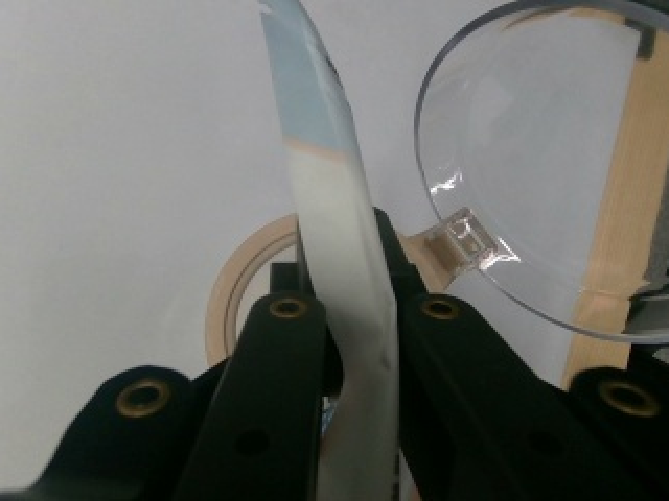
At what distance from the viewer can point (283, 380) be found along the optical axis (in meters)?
0.062

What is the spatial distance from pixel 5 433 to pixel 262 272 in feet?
0.558

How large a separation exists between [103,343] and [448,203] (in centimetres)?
18.5

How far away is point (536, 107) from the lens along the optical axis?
272 mm

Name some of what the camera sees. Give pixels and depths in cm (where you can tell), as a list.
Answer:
- table [72,207]: 23.4 cm
- beige tape ring [224,299]

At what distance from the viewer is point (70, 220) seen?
0.764 ft

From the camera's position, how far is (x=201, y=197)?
0.242 meters

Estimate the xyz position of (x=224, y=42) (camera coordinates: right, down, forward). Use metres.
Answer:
(-0.064, -0.122, 0.261)

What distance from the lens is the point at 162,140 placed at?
24.6 cm

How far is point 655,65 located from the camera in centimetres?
29.3

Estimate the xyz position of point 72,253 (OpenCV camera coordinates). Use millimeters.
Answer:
(-138, 2, 230)

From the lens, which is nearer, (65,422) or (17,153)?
(65,422)

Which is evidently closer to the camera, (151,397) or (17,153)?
(151,397)

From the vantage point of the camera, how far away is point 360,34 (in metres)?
0.271

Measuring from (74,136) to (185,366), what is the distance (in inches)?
5.54

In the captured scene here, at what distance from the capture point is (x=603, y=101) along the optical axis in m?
0.278

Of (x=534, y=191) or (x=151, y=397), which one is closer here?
(x=151, y=397)
